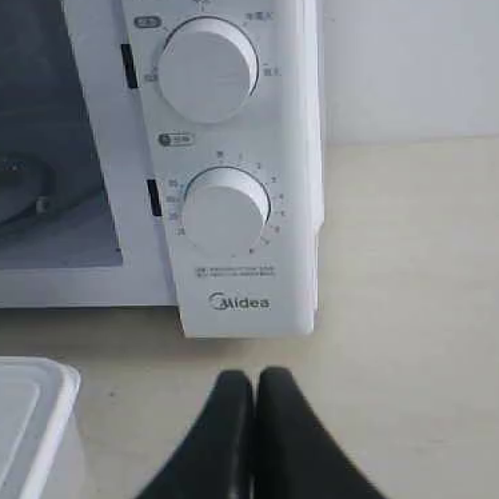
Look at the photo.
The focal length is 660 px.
Input: How far forward must the end effector still travel before its fingertips draw even with the microwave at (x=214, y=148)? Answer in mm. No need to be exact.
Output: about 226 millimetres
Input: Tell me whether the microwave is left or right of the end effector.
Output: left
